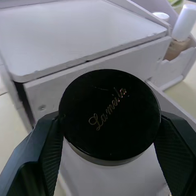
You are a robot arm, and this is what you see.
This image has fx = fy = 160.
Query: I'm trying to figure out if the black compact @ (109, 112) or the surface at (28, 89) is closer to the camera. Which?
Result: the black compact @ (109, 112)
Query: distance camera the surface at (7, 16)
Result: 15.5cm
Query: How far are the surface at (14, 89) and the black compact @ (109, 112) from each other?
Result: 6.7cm
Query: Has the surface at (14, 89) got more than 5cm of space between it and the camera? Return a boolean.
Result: true
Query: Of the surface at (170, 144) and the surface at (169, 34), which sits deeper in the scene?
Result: the surface at (169, 34)
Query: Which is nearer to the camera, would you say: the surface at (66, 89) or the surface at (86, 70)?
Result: the surface at (66, 89)
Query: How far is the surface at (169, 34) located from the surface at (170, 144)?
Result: 13.4cm
